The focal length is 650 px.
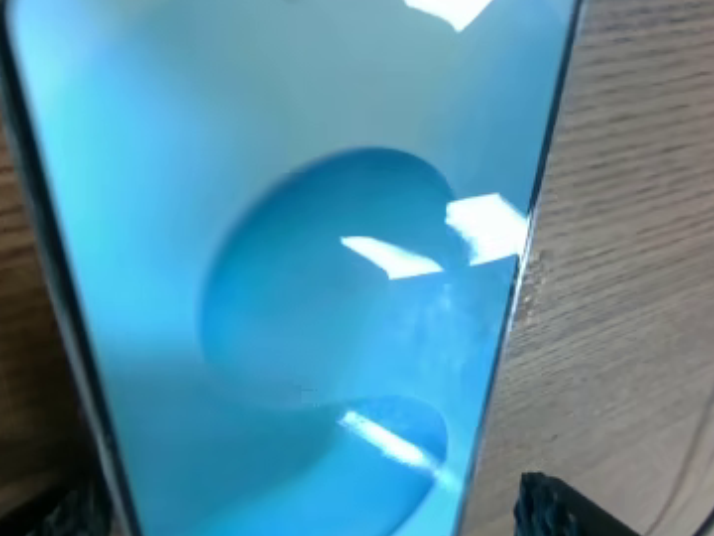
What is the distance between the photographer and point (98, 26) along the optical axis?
0.182 ft

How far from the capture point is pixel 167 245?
7.0 cm

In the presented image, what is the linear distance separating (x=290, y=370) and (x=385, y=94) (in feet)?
0.131

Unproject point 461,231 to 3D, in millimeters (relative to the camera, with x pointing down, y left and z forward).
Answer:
(-5, -15, 94)

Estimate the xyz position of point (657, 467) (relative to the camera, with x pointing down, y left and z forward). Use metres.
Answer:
(0.071, -0.107, 0.233)

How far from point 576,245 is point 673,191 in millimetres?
28

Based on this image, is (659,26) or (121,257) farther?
(659,26)

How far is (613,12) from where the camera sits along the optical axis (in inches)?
4.07

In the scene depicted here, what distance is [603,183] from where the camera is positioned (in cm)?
12.5

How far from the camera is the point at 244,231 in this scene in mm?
74

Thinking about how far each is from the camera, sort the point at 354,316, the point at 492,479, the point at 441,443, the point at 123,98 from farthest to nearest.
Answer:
the point at 492,479
the point at 441,443
the point at 354,316
the point at 123,98

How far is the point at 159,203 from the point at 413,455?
75 millimetres

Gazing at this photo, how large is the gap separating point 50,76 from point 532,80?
0.195 feet

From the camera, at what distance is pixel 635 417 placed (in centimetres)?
19.7

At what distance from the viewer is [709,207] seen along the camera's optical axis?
0.153m

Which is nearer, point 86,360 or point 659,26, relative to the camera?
point 86,360

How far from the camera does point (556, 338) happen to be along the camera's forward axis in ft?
0.479

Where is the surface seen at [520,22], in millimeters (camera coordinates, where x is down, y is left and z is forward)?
(-30, -20, 80)

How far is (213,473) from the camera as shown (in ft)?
0.310

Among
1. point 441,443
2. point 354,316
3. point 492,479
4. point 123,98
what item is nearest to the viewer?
point 123,98

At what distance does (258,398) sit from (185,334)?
0.018 metres

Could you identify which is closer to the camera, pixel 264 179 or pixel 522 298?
pixel 264 179
